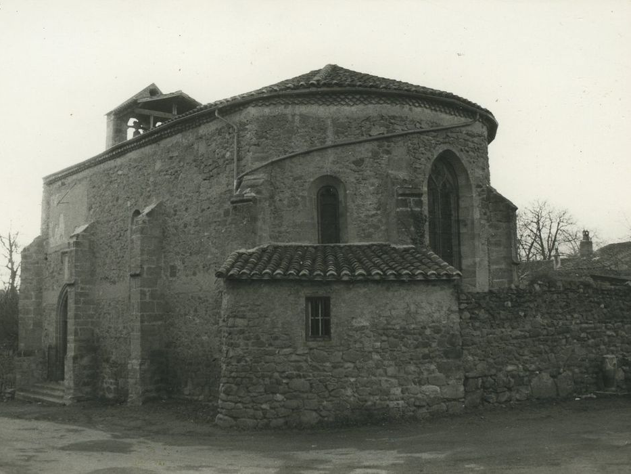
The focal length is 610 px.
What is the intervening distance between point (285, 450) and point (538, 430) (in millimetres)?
4614

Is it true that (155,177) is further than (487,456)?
Yes

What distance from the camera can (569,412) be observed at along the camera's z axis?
499 inches

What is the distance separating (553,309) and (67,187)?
58.6 ft

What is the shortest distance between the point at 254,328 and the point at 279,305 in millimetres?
700

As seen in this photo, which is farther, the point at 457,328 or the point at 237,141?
the point at 237,141

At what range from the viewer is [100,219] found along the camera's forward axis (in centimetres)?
2096

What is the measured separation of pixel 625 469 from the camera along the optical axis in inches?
312

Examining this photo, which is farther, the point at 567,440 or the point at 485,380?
the point at 485,380

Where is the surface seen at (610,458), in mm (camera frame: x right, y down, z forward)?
(4185, 3134, 8633)

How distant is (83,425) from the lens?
15078 mm

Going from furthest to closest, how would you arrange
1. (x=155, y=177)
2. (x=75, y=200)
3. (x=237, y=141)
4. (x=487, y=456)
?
(x=75, y=200), (x=155, y=177), (x=237, y=141), (x=487, y=456)

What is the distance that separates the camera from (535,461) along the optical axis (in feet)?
28.7

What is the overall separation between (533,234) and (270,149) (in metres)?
37.4

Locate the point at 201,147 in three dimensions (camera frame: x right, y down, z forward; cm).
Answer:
(-314, -246, 1673)

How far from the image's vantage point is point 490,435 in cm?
1081

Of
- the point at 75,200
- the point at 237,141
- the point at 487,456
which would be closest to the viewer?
the point at 487,456

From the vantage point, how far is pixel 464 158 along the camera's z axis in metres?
16.2

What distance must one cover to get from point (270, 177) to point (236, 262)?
8.76ft

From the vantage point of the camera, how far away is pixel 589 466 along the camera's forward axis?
8.26 metres

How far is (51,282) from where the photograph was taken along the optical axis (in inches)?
933

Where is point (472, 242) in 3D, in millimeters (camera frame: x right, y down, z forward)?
(4183, 153, 16195)

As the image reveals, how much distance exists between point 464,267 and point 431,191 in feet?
7.22
